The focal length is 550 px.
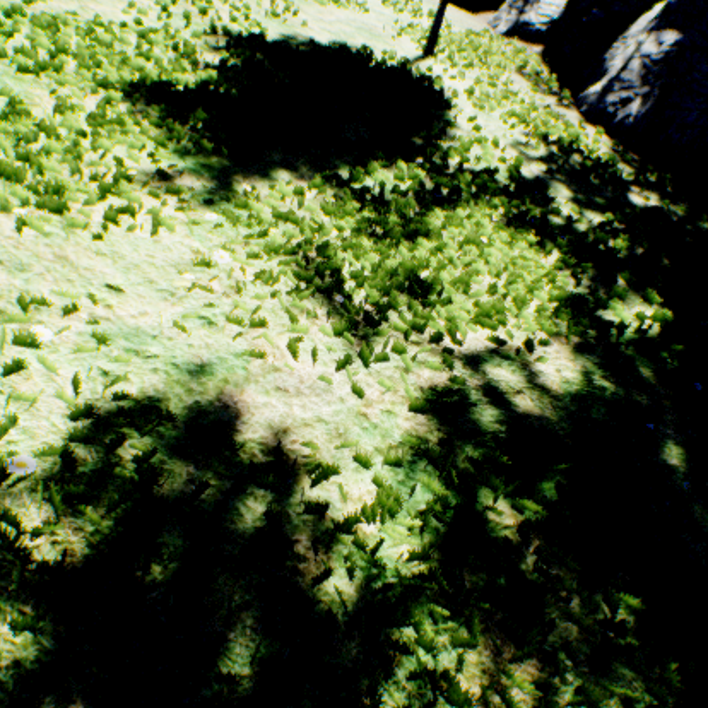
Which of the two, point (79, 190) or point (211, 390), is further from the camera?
point (79, 190)

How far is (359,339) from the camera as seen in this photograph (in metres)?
2.92

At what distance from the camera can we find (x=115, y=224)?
2946 mm

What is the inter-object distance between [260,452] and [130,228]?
1493mm

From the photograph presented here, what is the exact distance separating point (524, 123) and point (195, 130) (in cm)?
434

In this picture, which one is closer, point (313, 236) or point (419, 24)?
point (313, 236)

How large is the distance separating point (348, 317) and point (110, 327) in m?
1.17

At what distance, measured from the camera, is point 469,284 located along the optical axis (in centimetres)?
354

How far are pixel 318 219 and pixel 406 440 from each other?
1810 mm

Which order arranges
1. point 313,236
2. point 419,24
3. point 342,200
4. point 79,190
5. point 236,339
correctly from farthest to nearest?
point 419,24 → point 342,200 → point 313,236 → point 79,190 → point 236,339

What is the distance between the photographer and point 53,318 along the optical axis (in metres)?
2.36

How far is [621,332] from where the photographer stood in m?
3.63

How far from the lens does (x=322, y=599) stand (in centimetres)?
183

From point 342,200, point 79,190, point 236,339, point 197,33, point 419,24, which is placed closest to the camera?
point 236,339

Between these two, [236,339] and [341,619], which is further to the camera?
[236,339]

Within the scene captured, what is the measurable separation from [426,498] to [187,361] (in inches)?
47.4

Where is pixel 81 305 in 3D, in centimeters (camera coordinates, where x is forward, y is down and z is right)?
(245, -21, -119)

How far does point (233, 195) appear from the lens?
365cm

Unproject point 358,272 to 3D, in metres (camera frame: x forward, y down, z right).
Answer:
(3.31, -0.48, 0.03)

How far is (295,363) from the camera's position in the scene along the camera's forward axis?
2.64 metres

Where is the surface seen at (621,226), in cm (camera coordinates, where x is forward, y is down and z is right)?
(514, -119, 253)

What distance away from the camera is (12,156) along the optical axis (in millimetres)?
2959

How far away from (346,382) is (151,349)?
894 mm
